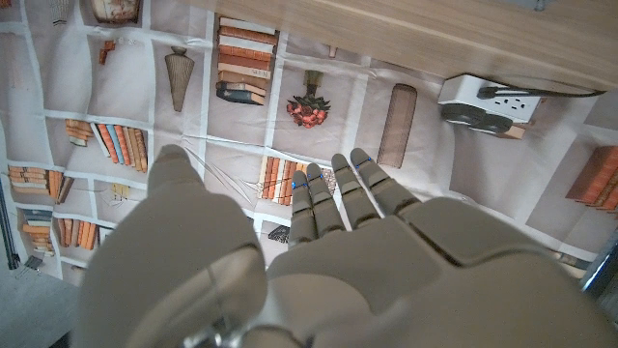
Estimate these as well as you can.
Query: Distance from camera: which is greater, the point at x=470, y=180 or the point at x=63, y=168?
Result: the point at x=63, y=168
Query: I want the one farther from the camera, the point at x=407, y=45 or the point at x=253, y=68.
Result: the point at x=253, y=68
Query: If I drew a straight line from the point at x=407, y=45 to the point at x=528, y=79, how long would it be?
Result: 19.5 cm
Query: Give the depth of the point at x=483, y=47 relative to the camera.
Result: 29.2 cm
Query: Along the viewing direction, how far away is the point at x=528, y=79?
Result: 34.1 cm
Query: Find the depth of the point at x=174, y=76.
Result: 51.9 cm
Query: Work out how far the point at x=483, y=47 is from the point at x=174, y=76.
Result: 60.5 cm
